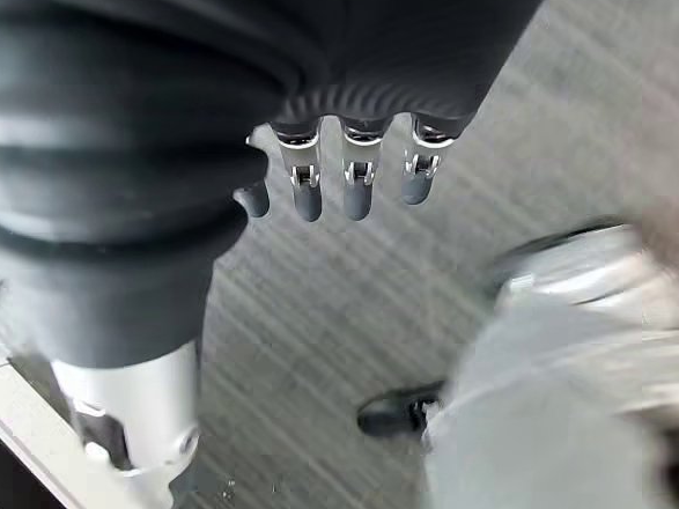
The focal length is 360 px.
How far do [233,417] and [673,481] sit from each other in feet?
2.074

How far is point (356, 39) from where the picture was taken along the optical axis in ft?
0.226

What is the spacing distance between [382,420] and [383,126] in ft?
1.859

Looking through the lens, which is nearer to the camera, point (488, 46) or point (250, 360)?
point (488, 46)

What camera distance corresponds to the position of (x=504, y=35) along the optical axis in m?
0.074

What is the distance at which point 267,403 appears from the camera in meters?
0.652

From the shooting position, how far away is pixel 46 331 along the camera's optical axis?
6.0 cm

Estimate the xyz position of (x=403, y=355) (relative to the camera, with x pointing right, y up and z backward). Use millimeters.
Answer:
(106, -169, -604)

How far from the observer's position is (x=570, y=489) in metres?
0.198

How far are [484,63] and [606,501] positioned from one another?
0.228m

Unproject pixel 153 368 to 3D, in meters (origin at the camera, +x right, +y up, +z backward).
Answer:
(-0.035, -0.021, -0.067)

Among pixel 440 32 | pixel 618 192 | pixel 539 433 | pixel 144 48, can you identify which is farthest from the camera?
pixel 618 192

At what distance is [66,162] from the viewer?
0.047 metres

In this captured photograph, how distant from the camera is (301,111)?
84 millimetres

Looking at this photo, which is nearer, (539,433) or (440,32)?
(440,32)

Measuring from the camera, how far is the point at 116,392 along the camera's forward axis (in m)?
0.065

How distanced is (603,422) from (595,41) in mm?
530

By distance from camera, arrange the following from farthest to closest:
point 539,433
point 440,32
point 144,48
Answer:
point 539,433
point 440,32
point 144,48

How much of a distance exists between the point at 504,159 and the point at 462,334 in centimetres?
27.5

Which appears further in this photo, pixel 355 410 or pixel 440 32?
pixel 355 410

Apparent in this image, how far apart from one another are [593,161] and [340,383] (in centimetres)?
51.3

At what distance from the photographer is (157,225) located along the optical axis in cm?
5.4

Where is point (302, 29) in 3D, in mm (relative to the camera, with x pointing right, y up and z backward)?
(-6, 37, -61)
